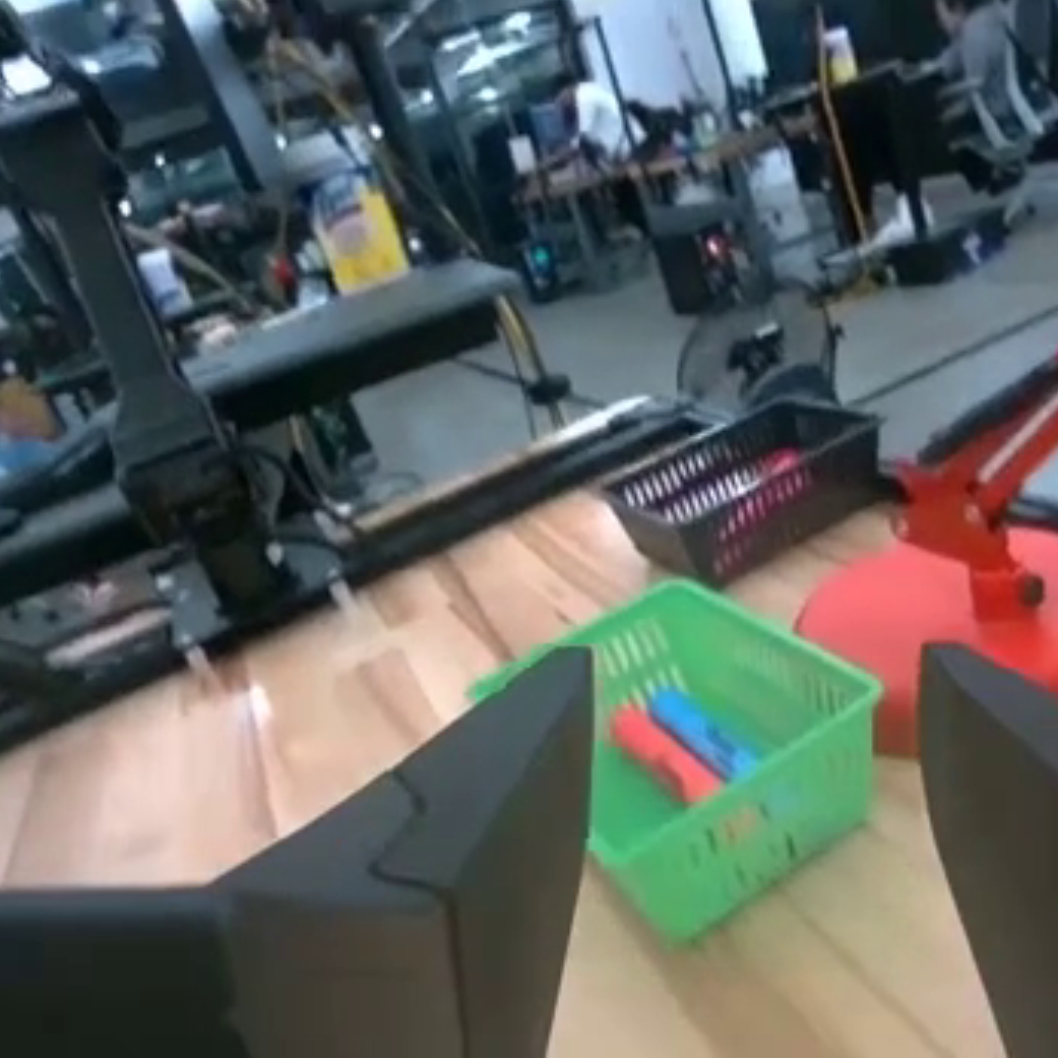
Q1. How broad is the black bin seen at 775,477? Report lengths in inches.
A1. Just about 6.4 in.

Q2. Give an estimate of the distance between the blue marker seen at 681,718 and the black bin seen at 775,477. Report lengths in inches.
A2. Around 7.5 in, point to point.

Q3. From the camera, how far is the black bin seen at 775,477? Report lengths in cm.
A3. The black bin seen at 775,477 sits about 57.5 cm away.

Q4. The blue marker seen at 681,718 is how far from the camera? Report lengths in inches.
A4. Estimated at 16.9 in.

